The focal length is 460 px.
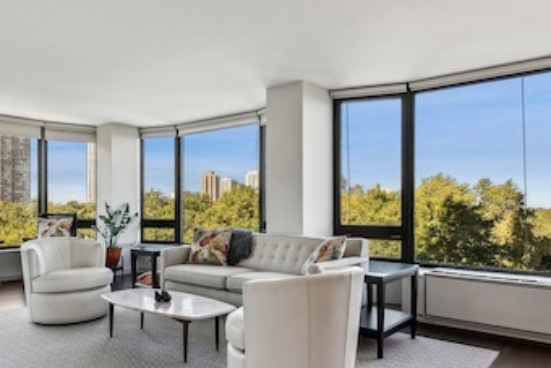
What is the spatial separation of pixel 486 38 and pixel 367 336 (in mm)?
2612

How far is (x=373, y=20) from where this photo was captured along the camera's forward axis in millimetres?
3575

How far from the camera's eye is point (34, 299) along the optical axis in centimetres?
432

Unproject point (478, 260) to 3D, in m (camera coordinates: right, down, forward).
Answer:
(2.09, 0.79, 4.72)

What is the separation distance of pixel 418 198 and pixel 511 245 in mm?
1057

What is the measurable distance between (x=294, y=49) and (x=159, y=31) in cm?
116

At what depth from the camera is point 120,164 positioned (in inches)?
309

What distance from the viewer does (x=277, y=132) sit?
17.6ft

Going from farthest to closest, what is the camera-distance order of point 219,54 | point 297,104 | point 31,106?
point 31,106 → point 297,104 → point 219,54

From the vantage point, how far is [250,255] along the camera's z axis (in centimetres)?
514

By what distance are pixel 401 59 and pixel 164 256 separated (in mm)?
3179

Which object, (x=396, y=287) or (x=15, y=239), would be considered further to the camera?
(x=15, y=239)

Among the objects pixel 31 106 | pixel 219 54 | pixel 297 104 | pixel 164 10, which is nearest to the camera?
pixel 164 10

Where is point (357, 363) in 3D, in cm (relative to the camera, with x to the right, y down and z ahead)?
(61, 135, 336)

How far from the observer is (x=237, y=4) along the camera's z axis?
10.8 ft

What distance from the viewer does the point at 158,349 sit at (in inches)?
143

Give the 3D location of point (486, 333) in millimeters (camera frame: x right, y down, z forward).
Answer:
(1983, 1404, 4235)

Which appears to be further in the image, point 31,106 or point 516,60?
point 31,106

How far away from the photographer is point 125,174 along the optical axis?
7.90 metres

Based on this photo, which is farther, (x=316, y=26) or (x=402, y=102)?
(x=402, y=102)

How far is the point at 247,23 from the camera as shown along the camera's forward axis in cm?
363

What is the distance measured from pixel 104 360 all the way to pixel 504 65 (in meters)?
4.43

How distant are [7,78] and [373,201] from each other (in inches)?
167
